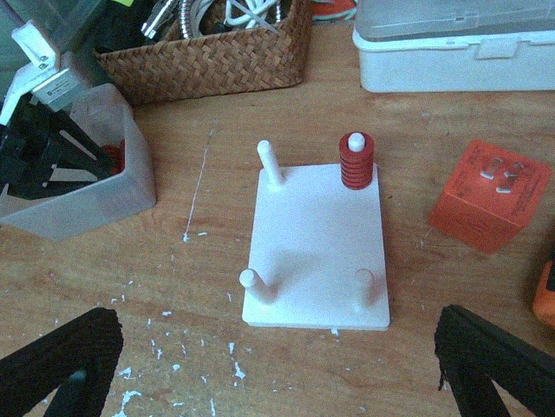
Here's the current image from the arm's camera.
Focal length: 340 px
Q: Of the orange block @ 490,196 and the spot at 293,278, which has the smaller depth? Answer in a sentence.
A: Pretty sure it's the orange block @ 490,196.
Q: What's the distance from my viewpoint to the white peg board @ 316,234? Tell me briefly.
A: Approximately 0.310 m.
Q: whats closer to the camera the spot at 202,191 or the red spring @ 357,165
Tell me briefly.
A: The red spring @ 357,165, I think.
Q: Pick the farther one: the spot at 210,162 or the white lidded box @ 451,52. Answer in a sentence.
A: The spot at 210,162 is deeper.
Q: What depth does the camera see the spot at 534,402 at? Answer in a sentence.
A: The camera is 0.060 m from the spot at 534,402.
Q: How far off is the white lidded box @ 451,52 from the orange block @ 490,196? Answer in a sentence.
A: I get 0.168 m.
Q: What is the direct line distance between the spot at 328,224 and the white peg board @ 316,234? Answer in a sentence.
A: They're about 0.015 m apart.
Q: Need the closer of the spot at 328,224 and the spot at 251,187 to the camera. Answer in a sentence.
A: The spot at 328,224 is the nearer one.
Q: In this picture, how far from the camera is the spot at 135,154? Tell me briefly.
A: About 0.360 m from the camera.
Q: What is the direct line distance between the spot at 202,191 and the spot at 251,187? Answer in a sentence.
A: It comes to 0.057 m.
